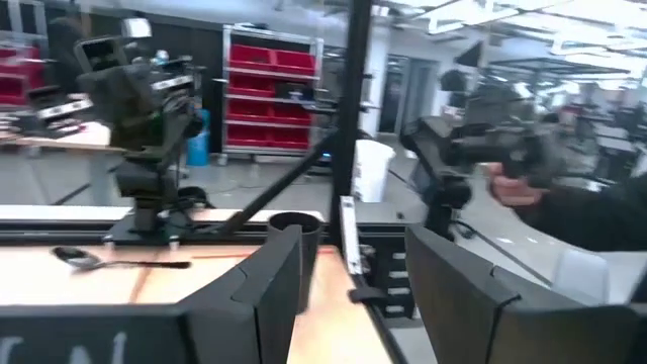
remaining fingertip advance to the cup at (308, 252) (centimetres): 27.5
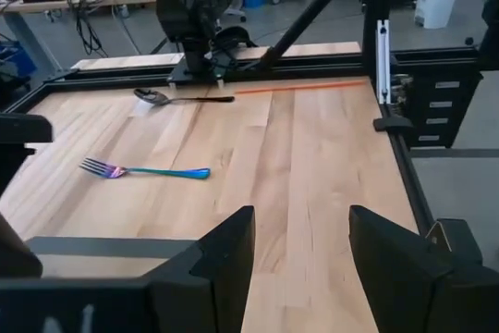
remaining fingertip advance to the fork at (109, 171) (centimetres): 33.0
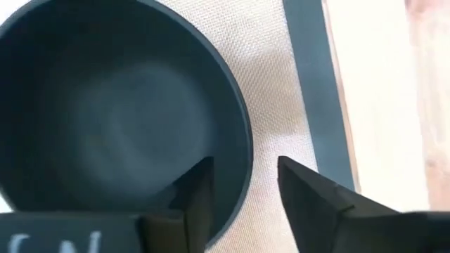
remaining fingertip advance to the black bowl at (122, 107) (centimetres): 5.9
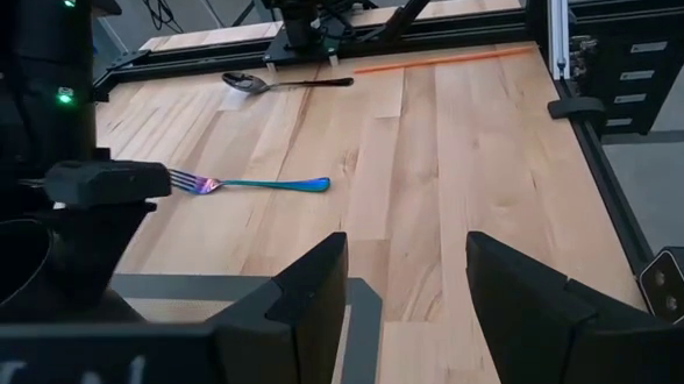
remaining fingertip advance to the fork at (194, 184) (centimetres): 32.1
